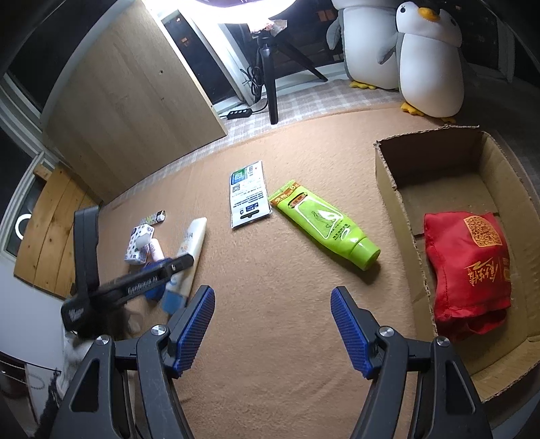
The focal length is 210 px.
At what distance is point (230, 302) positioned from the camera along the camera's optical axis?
23.6 centimetres

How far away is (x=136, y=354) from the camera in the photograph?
0.178 ft

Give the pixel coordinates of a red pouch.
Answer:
(467, 263)

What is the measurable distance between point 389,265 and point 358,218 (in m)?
0.064

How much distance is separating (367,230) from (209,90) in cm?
52.2

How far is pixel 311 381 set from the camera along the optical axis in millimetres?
157

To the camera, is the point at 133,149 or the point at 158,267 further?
the point at 133,149

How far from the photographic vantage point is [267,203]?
27.8cm

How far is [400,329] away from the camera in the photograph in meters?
0.150

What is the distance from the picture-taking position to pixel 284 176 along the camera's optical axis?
0.978 feet

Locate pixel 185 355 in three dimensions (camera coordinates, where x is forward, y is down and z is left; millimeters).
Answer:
(65, 53, 34)

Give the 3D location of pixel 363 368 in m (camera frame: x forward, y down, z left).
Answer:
(0.058, 0.055, -0.035)

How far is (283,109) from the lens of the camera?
1.319ft

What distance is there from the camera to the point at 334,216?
8.70 inches

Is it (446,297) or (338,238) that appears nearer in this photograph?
(446,297)

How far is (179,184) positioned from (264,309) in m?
0.315

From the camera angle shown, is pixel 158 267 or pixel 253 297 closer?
pixel 158 267

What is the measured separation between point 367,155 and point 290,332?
244mm
